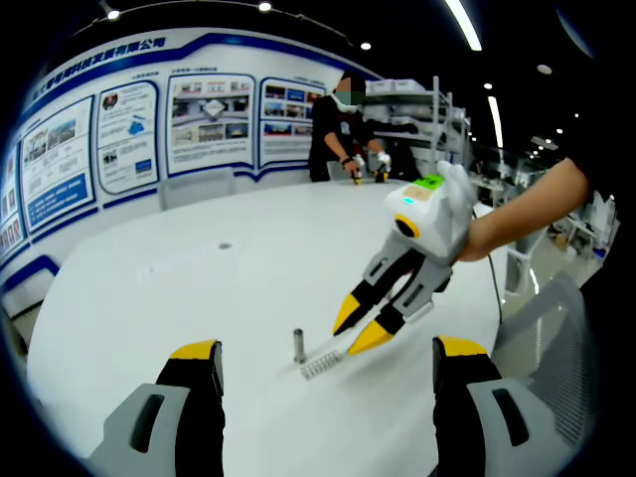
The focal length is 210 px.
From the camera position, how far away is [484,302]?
1.082 ft

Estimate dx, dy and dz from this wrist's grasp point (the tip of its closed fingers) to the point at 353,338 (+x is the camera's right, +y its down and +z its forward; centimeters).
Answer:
(3.9, 7.8, 16.4)

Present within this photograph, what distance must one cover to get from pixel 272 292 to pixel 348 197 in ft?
2.54

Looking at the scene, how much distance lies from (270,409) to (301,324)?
14.4 cm

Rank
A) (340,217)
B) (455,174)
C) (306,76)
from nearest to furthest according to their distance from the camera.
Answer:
(455,174)
(340,217)
(306,76)

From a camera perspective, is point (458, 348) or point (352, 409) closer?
point (458, 348)

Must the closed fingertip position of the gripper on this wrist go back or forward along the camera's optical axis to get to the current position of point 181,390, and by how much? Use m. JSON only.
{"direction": "back", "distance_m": 0.064}

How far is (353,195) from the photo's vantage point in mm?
1094

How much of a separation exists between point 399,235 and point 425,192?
6.3 centimetres

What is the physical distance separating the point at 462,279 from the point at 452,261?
12.15 inches

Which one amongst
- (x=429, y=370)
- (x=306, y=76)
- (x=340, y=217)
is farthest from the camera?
(x=306, y=76)

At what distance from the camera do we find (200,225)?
648mm

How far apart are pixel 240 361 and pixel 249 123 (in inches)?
92.83

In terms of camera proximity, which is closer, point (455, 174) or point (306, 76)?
point (455, 174)

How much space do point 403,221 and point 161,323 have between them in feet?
1.26

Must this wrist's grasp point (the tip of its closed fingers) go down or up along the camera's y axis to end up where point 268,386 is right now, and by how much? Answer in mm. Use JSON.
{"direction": "down", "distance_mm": 112}

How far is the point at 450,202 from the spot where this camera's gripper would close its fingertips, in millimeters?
133

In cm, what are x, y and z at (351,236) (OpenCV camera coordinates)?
(8.0, -2.1, 60.4)

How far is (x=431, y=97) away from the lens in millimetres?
1730

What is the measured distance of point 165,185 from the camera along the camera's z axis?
802mm

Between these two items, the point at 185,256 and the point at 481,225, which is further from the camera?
the point at 185,256

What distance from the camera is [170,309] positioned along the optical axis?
29.0 cm

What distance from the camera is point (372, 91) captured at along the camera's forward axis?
89.42 inches

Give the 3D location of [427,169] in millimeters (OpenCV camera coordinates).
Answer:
(1243, -882, 2184)

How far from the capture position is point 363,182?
152.0 cm

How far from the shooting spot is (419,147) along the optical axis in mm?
2314

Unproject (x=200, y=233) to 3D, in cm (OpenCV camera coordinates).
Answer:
(-39.1, -3.3, 58.8)
